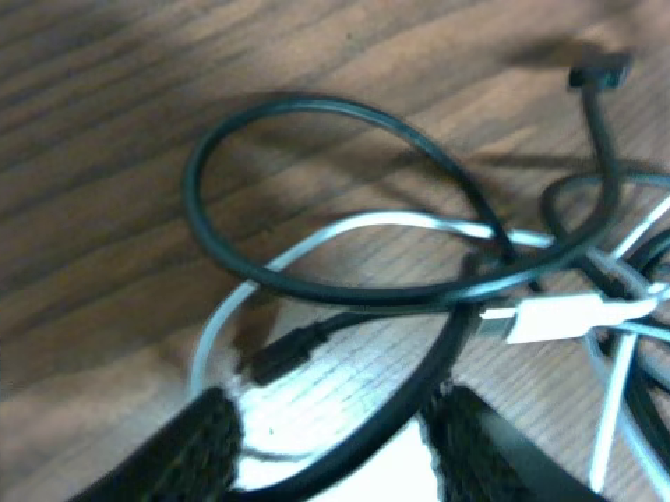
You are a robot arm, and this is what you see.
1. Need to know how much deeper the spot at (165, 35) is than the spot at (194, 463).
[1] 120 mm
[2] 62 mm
2
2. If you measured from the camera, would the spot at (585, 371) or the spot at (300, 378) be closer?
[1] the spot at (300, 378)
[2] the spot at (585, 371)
1
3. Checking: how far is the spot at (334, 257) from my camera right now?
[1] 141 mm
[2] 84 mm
1
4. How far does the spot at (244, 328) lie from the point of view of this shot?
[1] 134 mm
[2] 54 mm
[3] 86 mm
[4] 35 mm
1
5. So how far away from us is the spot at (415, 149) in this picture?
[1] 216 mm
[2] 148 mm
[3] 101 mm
2
